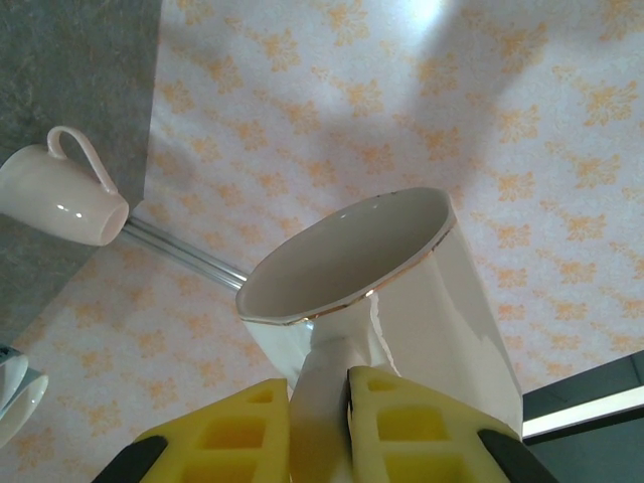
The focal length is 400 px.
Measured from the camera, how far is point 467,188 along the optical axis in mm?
575

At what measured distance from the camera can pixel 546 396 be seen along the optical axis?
305.5cm

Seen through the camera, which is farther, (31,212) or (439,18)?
(439,18)

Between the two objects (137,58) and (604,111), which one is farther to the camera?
(137,58)

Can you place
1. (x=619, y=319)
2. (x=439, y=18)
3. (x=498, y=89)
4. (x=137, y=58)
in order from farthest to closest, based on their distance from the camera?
1. (x=619, y=319)
2. (x=137, y=58)
3. (x=498, y=89)
4. (x=439, y=18)

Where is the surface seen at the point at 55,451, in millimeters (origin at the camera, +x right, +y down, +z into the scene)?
(-392, 314, 589)

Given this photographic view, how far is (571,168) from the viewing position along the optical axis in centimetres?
51.2

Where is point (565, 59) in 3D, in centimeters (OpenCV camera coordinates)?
(27.2, -20.1, 43.0)

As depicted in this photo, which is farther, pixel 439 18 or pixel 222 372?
pixel 222 372

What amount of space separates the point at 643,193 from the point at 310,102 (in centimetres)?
45.3

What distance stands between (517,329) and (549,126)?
1.389ft

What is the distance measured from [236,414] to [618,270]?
27.91 inches

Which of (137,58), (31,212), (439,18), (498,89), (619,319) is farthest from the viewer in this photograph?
(619,319)

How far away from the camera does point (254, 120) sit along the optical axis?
0.59m

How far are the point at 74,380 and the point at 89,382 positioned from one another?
2.2cm

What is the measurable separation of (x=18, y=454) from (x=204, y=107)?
57.7 centimetres

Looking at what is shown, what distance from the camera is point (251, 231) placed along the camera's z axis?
770 mm

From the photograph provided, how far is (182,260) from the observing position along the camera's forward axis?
837 millimetres

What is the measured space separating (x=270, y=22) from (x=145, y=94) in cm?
22.1

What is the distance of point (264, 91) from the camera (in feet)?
1.82

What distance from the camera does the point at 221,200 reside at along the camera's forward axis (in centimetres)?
73.1

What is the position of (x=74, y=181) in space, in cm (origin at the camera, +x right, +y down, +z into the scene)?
(-24.2, -6.1, 39.2)

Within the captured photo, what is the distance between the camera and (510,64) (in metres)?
0.45
